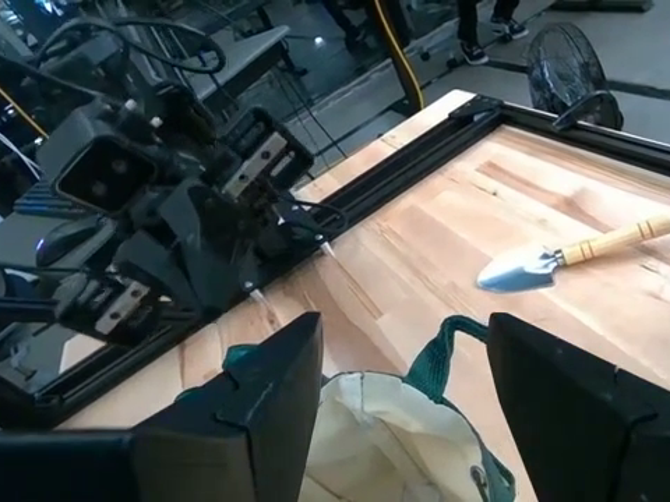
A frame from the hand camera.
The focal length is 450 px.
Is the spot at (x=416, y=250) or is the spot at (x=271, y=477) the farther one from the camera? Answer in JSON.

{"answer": "spot at (x=416, y=250)"}

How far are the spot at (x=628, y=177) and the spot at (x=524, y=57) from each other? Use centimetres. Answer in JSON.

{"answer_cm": 277.8}

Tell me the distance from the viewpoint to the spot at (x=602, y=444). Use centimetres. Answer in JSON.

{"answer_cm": 6.2}

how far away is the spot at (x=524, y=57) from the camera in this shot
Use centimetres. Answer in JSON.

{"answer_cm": 279.8}

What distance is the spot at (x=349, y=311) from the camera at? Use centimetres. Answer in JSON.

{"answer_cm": 50.1}

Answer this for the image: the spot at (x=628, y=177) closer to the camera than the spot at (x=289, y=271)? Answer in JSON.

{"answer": true}

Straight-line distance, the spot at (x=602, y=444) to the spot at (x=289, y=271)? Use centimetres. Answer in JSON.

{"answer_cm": 55.2}

